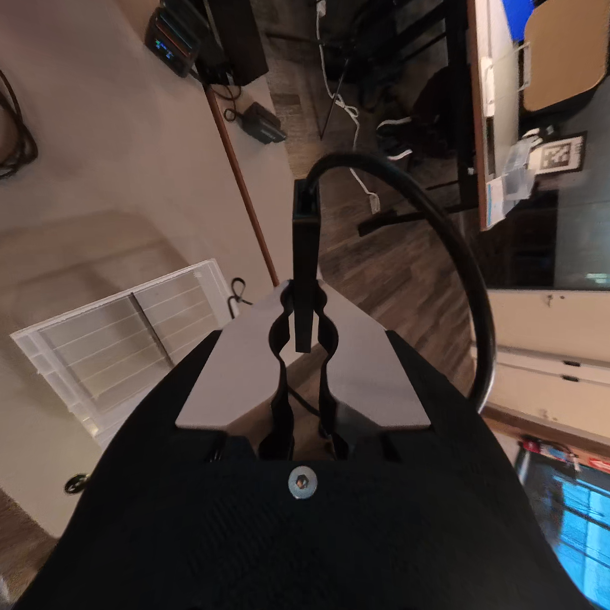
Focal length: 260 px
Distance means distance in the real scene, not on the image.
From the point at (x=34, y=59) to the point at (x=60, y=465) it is 64 centimetres.
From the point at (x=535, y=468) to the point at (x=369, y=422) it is 550 centimetres.
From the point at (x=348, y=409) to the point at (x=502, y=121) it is 195 centimetres.
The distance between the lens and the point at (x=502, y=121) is 137 centimetres.
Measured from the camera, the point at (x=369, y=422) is 6 centimetres away.
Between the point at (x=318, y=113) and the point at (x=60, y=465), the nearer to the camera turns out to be the point at (x=60, y=465).
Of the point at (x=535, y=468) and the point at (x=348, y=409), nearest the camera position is the point at (x=348, y=409).
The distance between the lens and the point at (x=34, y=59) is 38 centimetres.
